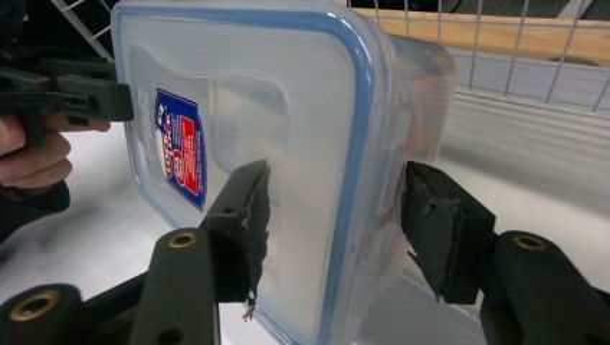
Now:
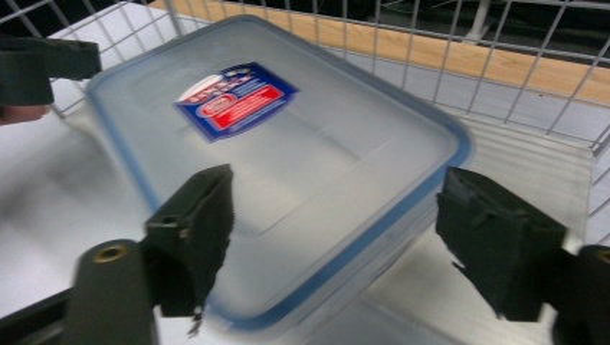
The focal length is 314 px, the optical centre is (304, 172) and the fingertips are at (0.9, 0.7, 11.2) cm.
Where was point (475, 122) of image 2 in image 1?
[555, 112]
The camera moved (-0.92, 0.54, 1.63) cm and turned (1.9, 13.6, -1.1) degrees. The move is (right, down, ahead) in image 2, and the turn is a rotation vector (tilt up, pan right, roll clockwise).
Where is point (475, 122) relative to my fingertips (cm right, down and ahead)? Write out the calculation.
Match in image 1: (555, 112)
Lens distortion: small
With the camera's turn undone = (555, 112) rotated by (-1.9, -13.6, 1.1) degrees = (451, 134)
Disparity in x = 451 - 475 = -24 px
Pixels from centre = 451 - 304 = 147 px
Depth = (focal length * move right - pixels from centre * move ahead) / disparity = (314 * (-0.92) - 147 * 1.63) / (-24) = (-288.88 - 239.61) / (-24) = -528.49 / (-24) = 22.0 cm
Right of the camera = (x - centre x) * depth / focal length = (475 - 304) * 22.0 / 314 = 12.0 cm
Down from the camera = (y - centre y) * depth / focal length = (122 - 172) * 22.0 / 314 = -3.5 cm
From the fingertips = (right, down, depth) - fingertips = (12.0, -3.5, 22.0) - (0.9, 0.7, 11.2) = (11.1, -4.2, 10.8) cm
Would the fingertips close on that exact spot? no
